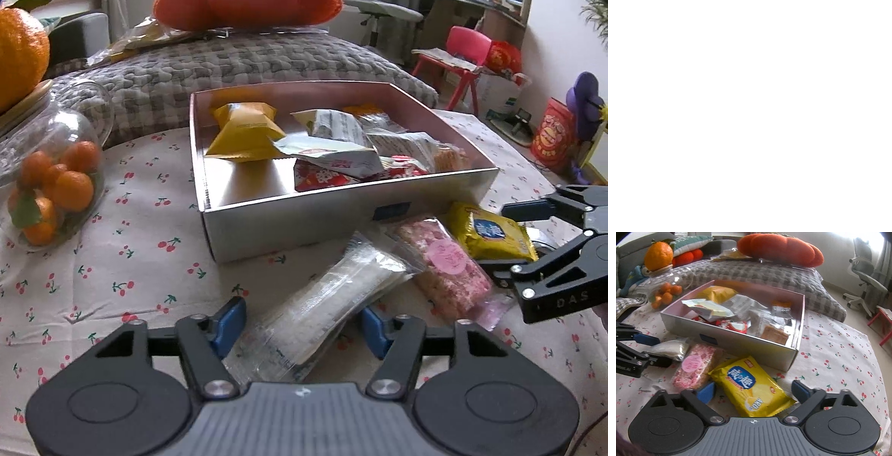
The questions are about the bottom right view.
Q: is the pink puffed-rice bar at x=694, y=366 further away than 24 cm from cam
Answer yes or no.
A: No.
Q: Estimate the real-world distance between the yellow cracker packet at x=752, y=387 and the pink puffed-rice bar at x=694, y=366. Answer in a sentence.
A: The Euclidean distance from the yellow cracker packet at x=752, y=387 to the pink puffed-rice bar at x=694, y=366 measures 7.2 cm.
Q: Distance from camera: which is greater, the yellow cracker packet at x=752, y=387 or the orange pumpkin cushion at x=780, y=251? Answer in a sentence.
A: Measured from the camera, the farther of the yellow cracker packet at x=752, y=387 and the orange pumpkin cushion at x=780, y=251 is the orange pumpkin cushion.
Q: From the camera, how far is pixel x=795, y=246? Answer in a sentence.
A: Pixel x=795, y=246 lies at roughly 31.1 cm from the camera.
